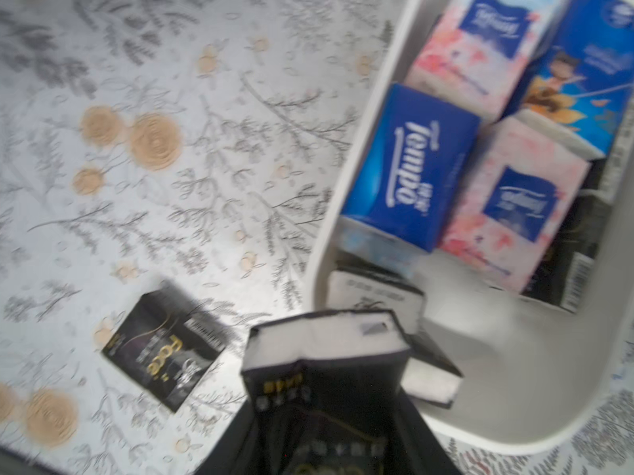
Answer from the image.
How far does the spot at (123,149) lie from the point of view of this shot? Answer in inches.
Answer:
7.9
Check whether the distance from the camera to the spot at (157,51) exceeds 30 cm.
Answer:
No.
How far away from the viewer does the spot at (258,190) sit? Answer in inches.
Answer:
7.8
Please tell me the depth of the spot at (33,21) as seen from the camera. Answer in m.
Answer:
0.201
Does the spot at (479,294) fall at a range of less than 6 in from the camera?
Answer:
No.
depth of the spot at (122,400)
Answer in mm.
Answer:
200
